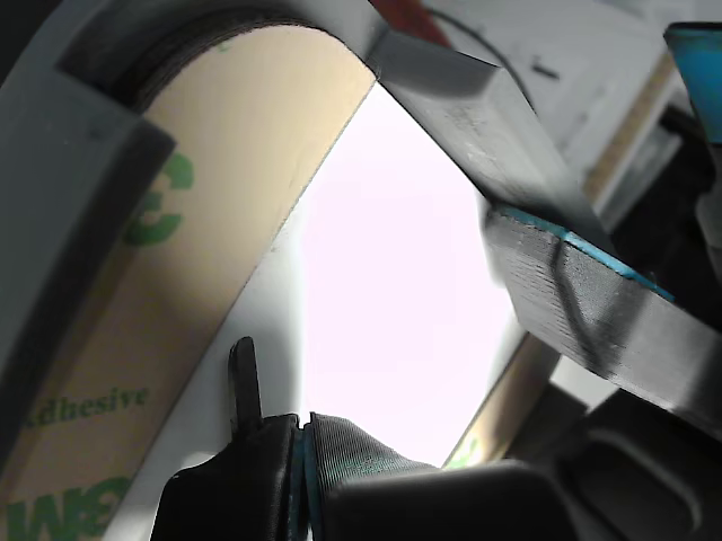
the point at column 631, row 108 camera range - 1637 mm
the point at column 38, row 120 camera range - 73 mm
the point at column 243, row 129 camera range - 95 mm
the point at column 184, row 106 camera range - 86 mm
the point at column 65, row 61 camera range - 78 mm
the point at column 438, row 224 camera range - 141 mm
